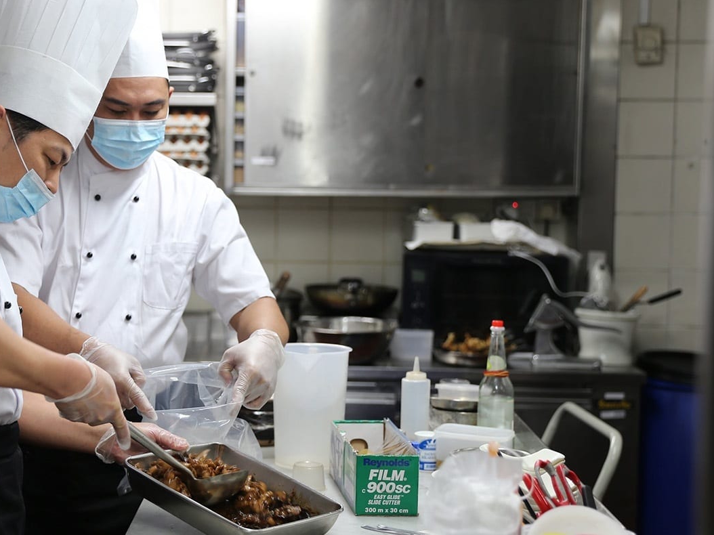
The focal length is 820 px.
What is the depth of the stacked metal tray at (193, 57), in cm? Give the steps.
Endpoints: (190, 32), (190, 92)
Real size ≈ 26.6 cm
Size in the image = 92 − 32 = 60 px
Depth = focal length × real size / size in the image = 820 × 26.6 / 60 = 363.5 cm
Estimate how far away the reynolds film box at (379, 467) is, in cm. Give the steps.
Endpoints: (374, 420), (374, 515)
Real size ≈ 17.7 cm
Size in the image = 515 − 420 = 95 px
Depth = focal length × real size / size in the image = 820 × 17.7 / 95 = 152.8 cm
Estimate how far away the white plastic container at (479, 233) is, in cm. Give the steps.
Endpoints: (458, 233), (493, 233)
Real size ≈ 15.1 cm
Size in the image = 493 − 458 = 35 px
Depth = focal length × real size / size in the image = 820 × 15.1 / 35 = 353.8 cm
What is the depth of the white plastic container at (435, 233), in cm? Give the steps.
Endpoints: (412, 232), (454, 232)
Real size ≈ 18.5 cm
Size in the image = 454 − 412 = 42 px
Depth = focal length × real size / size in the image = 820 × 18.5 / 42 = 361.2 cm
